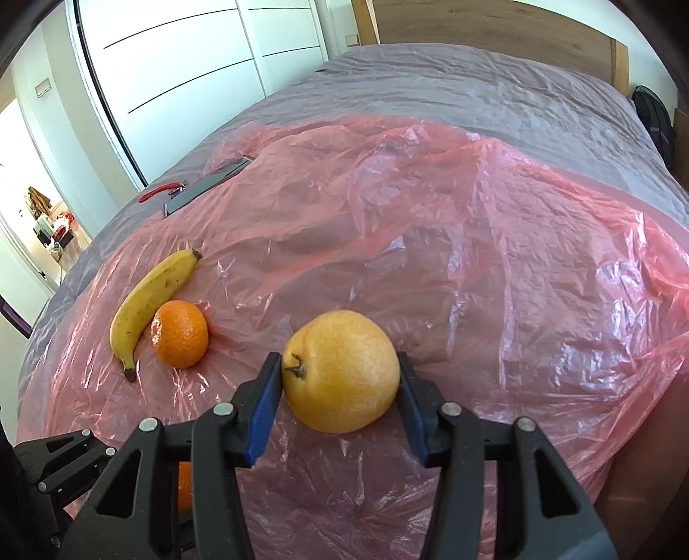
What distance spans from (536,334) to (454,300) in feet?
0.16

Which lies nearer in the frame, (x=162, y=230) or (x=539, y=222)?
(x=539, y=222)

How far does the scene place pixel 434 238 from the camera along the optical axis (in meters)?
0.15

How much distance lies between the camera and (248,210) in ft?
0.69

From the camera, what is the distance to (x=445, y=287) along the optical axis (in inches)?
5.09

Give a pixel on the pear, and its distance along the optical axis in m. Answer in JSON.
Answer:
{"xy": [341, 371], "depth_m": 0.087}

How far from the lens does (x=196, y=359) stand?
14.7 cm

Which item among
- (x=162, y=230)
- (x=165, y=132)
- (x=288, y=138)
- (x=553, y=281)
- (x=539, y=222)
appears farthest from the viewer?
(x=165, y=132)

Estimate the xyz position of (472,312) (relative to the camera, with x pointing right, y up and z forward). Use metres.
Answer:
(0.068, -0.011, 0.119)

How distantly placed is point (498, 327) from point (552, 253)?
7.1 centimetres

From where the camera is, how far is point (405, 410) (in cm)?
8.6

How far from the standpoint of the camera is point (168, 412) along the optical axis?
13.1 centimetres

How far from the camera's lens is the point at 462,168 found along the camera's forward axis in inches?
6.84

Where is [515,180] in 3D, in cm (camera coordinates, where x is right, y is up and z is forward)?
(14.5, 8.8, 16.5)

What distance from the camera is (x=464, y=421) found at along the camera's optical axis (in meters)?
0.07

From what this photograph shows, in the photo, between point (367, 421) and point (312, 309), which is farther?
point (312, 309)

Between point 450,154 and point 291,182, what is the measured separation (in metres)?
0.14

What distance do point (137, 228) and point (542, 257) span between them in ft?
1.52
